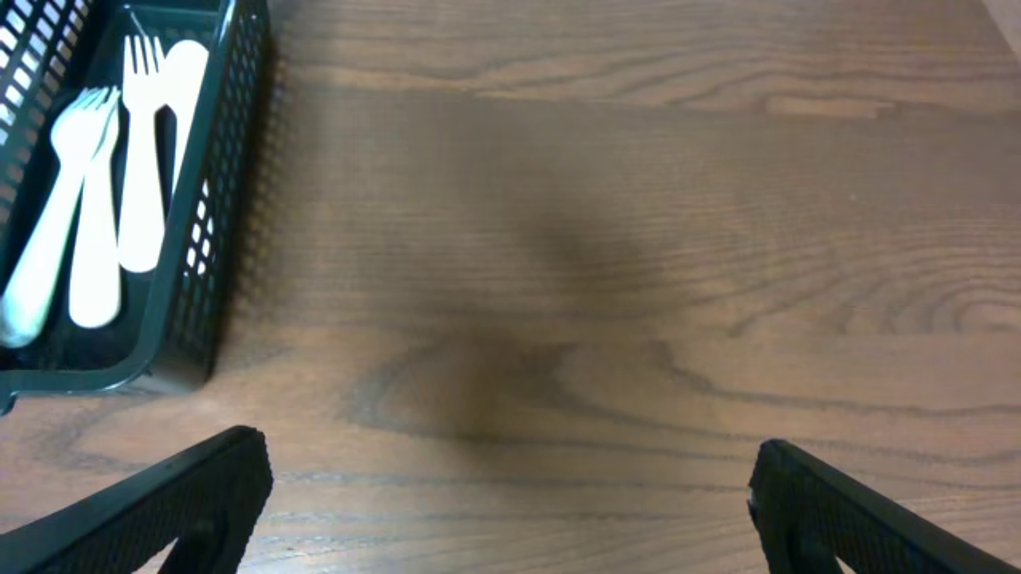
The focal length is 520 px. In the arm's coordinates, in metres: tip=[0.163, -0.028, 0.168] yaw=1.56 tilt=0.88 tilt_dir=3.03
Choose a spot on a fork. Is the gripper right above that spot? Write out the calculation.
Fork: pixel (139, 239)
Where the gripper would land: (461, 508)
Offset right in the picture ≈ -0.178 m
Offset up in the picture ≈ 0.127 m
Picture right, in the arm's axes = (cos(yaw), sin(yaw)) = (cos(1.56), sin(1.56)) = (0.011, 1.000)
Picture up, in the arm's axes = (-sin(yaw), cos(yaw)) = (-1.000, 0.011)
Move = offset right × picture right + offset up × picture up = -0.178 × (0.011, 1.000) + 0.127 × (-1.000, 0.011) = (-0.129, -0.177) m
New position = tip + move = (0.163, -0.028) + (-0.129, -0.177) = (0.034, -0.205) m
Distance to move = √((-0.129)² + (-0.177)²) = 0.219 m
Lined up (within 0.02 m)? 0.219 ≥ 0.02, so no
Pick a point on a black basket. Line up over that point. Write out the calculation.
Black basket: pixel (144, 356)
Where the gripper would land: (461, 508)
Offset right in the picture ≈ -0.116 m
Offset up in the picture ≈ 0.043 m
Picture right, in the arm's axes = (cos(yaw), sin(yaw)) = (cos(1.56), sin(1.56)) = (0.011, 1.000)
Picture up, in the arm's axes = (-sin(yaw), cos(yaw)) = (-1.000, 0.011)
Move = offset right × picture right + offset up × picture up = -0.116 × (0.011, 1.000) + 0.043 × (-1.000, 0.011) = (-0.044, -0.116) m
New position = tip + move = (0.163, -0.028) + (-0.044, -0.116) = (0.119, -0.144) m
Distance to move = √((-0.044)² + (-0.116)²) = 0.124 m
Already lined up (within 0.02 m)? 0.124 ≥ 0.02, so no
